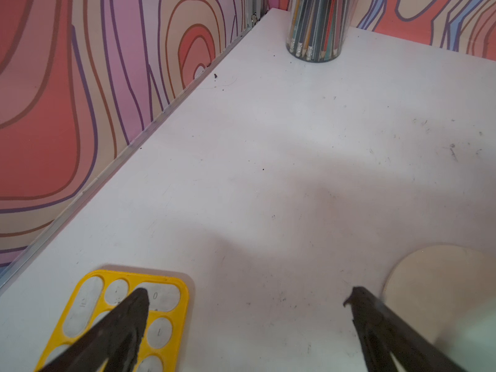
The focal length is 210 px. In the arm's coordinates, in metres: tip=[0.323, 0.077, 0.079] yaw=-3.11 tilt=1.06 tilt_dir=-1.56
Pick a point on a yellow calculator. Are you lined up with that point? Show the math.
Yellow calculator: pixel (103, 287)
Spot straight below the gripper: (246, 311)
Offset right in the picture ~ -0.106 m
Offset up in the picture ~ 0.014 m
Picture right, in the arm's axes = (cos(yaw), sin(yaw)) = (cos(-3.11), sin(-3.11)) = (-1.000, -0.032)
Picture up, in the arm's axes = (-sin(yaw), cos(yaw)) = (0.032, -1.000)
Move = offset right * picture right + offset up * picture up = -0.106 * (-1.000, -0.032) + 0.014 * (0.032, -1.000) = (0.106, -0.011) m
Goal = tip + move = (0.323, 0.077) + (0.106, -0.011) = (0.429, 0.066) m
Distance to move = sqrt(0.106**2 + (-0.011)**2) = 0.107 m
Lined up (within 0.02 m)? 0.107 >= 0.02, so no
